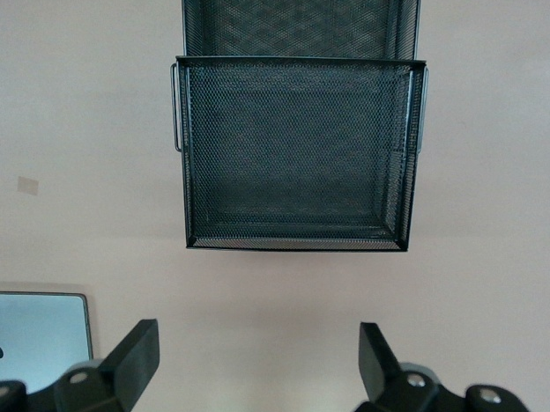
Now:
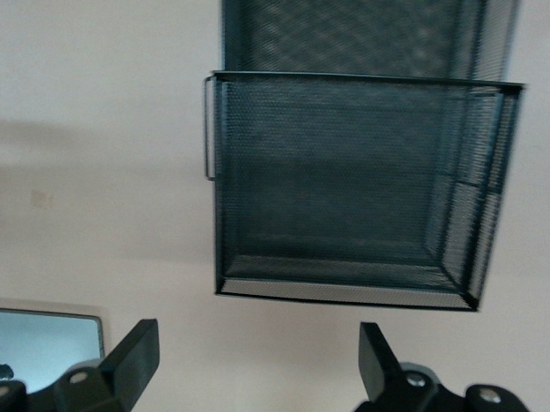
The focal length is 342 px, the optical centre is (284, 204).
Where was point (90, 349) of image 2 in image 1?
[76, 325]
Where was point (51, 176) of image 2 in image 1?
[36, 164]
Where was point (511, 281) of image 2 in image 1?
[450, 240]
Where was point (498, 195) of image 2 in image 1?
[415, 153]
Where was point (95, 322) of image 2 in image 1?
[81, 299]
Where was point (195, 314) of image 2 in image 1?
[174, 286]
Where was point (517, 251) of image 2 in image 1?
[453, 213]
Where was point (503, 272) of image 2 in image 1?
[443, 232]
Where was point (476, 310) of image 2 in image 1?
[406, 250]
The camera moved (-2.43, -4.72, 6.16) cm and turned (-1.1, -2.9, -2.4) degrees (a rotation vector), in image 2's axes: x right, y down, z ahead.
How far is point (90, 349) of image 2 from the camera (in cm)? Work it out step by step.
Match in image 1: (76, 325)
Lens distortion: small
Corrected for the turn = (76, 325) rotated by (1.1, 2.9, 2.4) degrees = (96, 306)
Disparity in y = 306 − 349 = -43 px
Pixels from centre = 306 − 204 = 102 px
Depth = (focal length × move down − pixels from centre × move ahead) / disparity = (342 × (-4.72) − 102 × 6.16) / (-43) = (-1614.24 − 628.32) / (-43) = -2242.56 / (-43) = 52.2 cm
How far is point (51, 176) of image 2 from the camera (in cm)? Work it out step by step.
Match in image 1: (36, 164)
Lens distortion: small
Corrected for the turn = (36, 164) rotated by (1.1, 2.9, 2.4) degrees = (63, 149)
Disparity in y = 149 − 176 = -27 px
Pixels from centre = 149 − 204 = -55 px
Depth = (focal length × move down − pixels from centre × move ahead) / disparity = (342 × (-4.72) − (-55) × 6.16) / (-27) = (-1614.24 − (-338.8)) / (-27) = -1275.44 / (-27) = 47.2 cm
